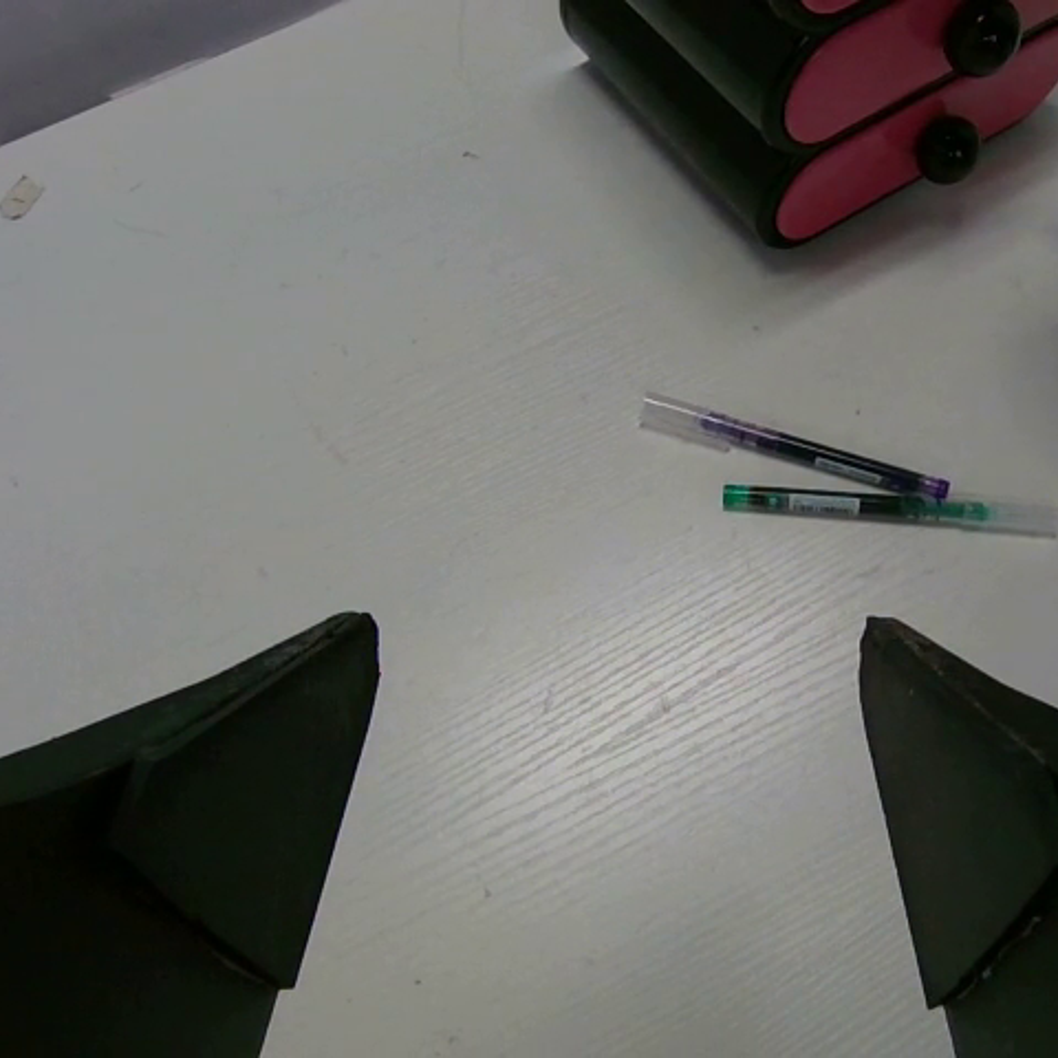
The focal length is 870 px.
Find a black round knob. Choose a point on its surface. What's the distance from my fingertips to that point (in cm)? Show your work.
Where the fingertips would meet: pixel (613, 635), depth: about 14.9 cm
Black round knob: pixel (966, 38), depth: about 35.3 cm
Forward = object depth - fingertip depth = 35.3 - 14.9 = 20.4 cm
Right of the fingertips: about 13.8 cm
Down from the fingertips: about -22.3 cm
Distance = sqrt(forward^2 + right^2 + down^2) = sqrt(20.4^2 + 13.8^2 + (-22.3)^2) = 33.2 cm
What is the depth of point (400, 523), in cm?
39.3
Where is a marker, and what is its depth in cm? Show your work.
Pixel: (684, 419)
Opposite edges: (643, 408), (943, 497)
Span in the image = sqrt((943 - 643)^2 + (497 - 408)^2) = 313 px
Physical span: about 13.9 cm
Depth = focal length * physical span / span in the image = 870 * 13.9 / 313 = 38.6 cm
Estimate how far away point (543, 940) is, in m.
0.32
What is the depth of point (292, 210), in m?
0.48
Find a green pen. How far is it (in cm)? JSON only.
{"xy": [962, 512], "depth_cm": 37.1}
